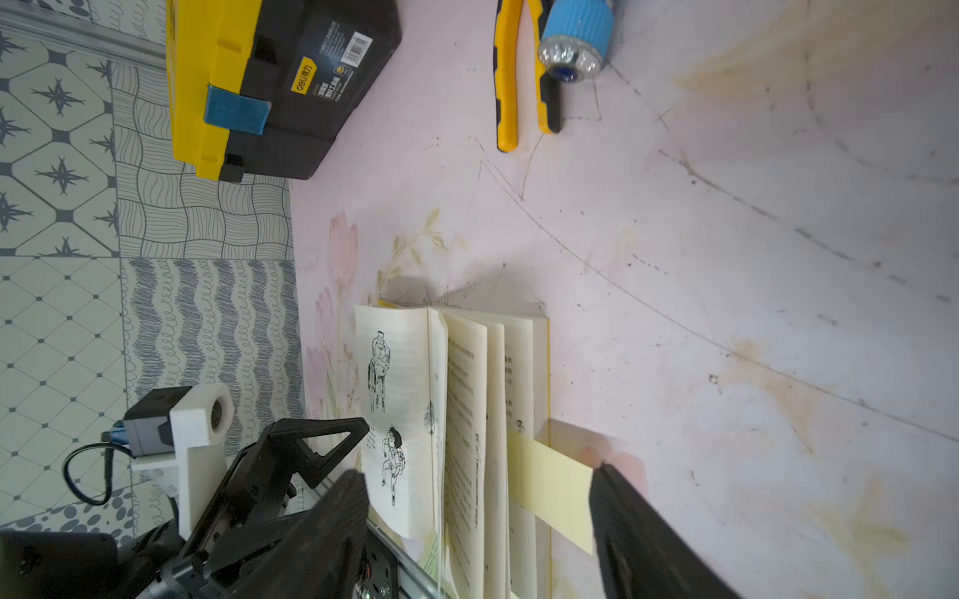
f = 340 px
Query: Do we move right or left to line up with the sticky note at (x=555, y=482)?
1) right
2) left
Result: 1
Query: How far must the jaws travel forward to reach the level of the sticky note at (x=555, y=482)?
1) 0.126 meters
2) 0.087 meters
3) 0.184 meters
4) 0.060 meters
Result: 2
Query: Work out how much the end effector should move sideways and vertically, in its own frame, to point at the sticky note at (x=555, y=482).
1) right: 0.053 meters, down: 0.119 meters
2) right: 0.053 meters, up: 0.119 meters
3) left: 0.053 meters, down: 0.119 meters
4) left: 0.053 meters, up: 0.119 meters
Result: 1
